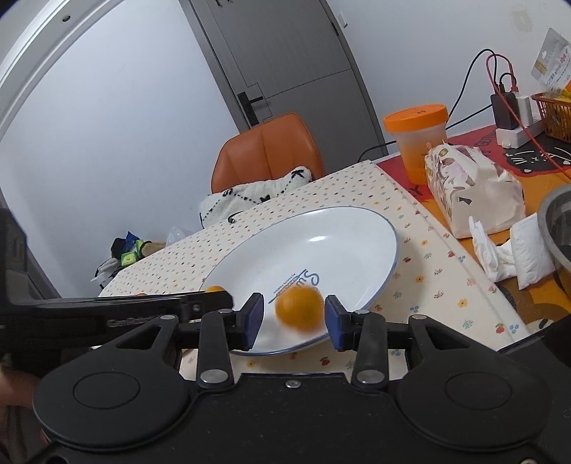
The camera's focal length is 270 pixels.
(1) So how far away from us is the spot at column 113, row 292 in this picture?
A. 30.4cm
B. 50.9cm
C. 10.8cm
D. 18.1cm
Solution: B. 50.9cm
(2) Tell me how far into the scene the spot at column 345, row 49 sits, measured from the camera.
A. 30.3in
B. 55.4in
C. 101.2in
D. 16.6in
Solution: B. 55.4in
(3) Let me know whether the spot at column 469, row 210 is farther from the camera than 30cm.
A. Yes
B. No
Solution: B. No
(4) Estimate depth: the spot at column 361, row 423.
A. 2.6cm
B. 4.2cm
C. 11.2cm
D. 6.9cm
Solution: B. 4.2cm
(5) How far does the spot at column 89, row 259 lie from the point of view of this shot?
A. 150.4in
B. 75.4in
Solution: B. 75.4in
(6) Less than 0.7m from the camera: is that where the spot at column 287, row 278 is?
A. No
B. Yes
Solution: B. Yes
